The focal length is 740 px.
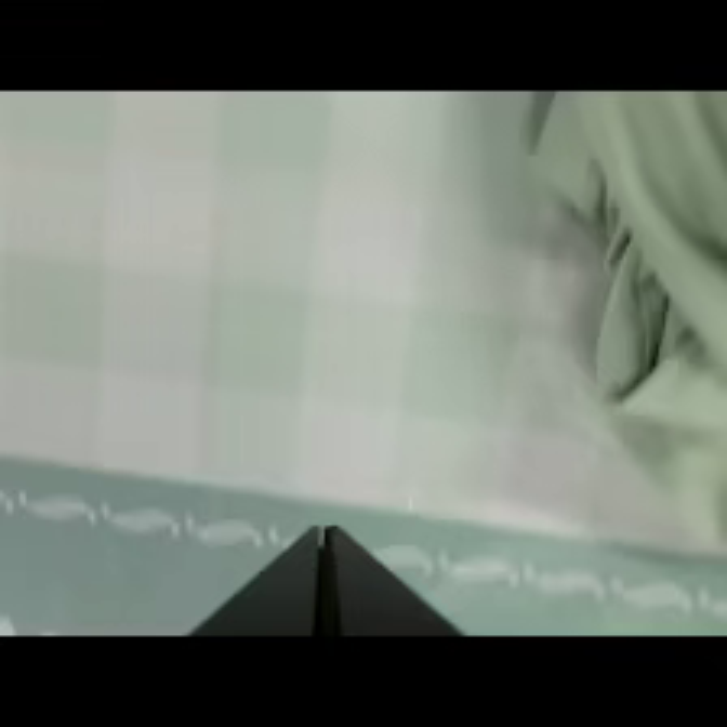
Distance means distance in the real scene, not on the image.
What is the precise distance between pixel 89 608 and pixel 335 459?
131mm

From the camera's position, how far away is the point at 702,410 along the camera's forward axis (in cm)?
28.1

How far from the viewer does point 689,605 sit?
316mm

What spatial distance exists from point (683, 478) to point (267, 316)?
0.179 m

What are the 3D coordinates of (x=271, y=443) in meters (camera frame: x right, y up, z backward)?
(-0.018, -0.016, -0.306)

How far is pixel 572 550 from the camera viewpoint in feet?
1.018

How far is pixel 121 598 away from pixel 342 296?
0.539 ft

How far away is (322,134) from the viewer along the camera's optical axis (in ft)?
0.888

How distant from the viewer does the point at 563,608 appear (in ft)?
1.040

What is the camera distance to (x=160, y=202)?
28.1cm

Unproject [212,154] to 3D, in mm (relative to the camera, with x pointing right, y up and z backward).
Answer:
(-38, 92, -275)

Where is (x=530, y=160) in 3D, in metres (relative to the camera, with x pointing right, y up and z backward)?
(0.078, 0.088, -0.269)

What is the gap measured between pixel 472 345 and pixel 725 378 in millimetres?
92

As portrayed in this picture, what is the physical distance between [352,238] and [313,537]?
13.6cm

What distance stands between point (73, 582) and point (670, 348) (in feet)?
0.861

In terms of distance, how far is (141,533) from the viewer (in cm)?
32.0

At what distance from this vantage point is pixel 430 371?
294mm

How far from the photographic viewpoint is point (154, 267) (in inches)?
11.35
